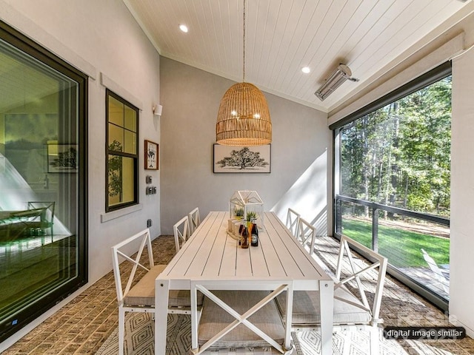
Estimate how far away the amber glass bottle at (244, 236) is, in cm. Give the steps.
Edges: (244, 224), (244, 248)
Actual span ≈ 18.5 cm
Span in the image = 248 - 224 = 24 px
Focal length ≈ 230 px
Depth = focal length · actual span / span in the image = 230 · 18.5 / 24 = 177.3 cm
